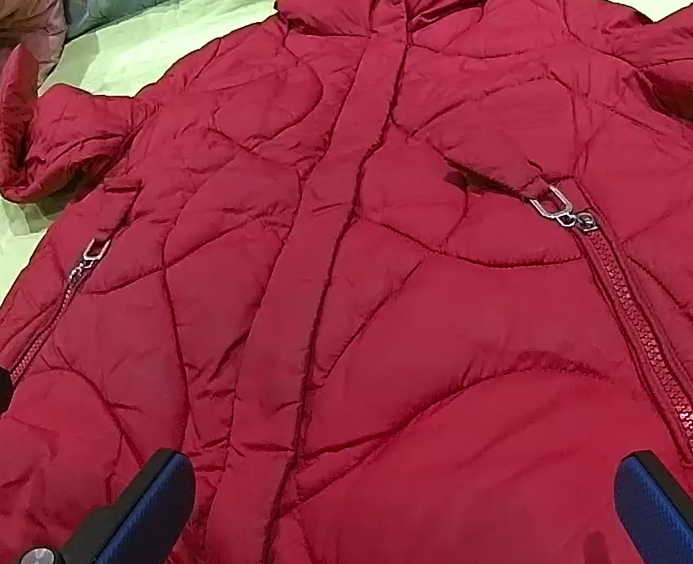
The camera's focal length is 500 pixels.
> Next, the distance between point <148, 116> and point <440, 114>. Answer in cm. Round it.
around 27 centimeters
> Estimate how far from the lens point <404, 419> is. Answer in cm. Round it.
around 19 centimeters
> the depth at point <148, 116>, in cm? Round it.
around 43 centimeters
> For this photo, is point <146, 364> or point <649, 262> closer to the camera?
point <649, 262>
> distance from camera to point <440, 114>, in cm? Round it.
around 32 centimeters
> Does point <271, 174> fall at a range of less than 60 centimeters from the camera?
yes
